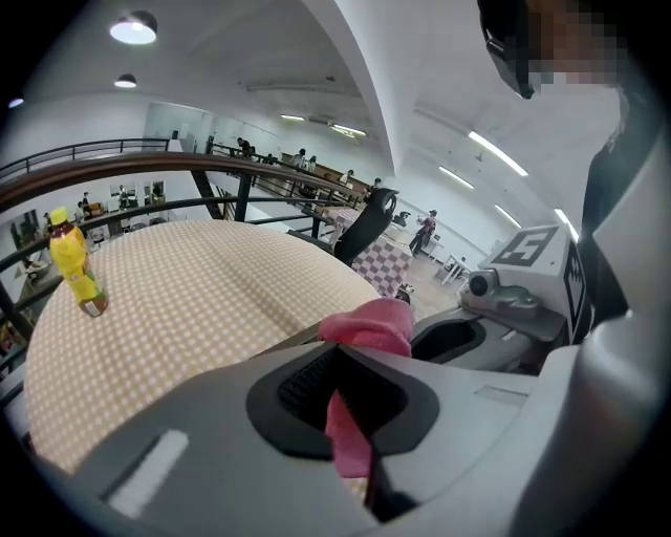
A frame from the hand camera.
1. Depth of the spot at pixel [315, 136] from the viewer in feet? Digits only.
18.6
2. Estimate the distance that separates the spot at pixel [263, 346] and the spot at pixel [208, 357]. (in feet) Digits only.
0.4
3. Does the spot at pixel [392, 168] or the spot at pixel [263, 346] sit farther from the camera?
spot at pixel [392, 168]
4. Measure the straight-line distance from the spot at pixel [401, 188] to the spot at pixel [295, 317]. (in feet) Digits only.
23.5
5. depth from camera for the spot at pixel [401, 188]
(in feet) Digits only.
19.7
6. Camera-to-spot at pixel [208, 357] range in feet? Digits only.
0.7
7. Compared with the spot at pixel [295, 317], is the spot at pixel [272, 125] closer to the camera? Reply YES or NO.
NO
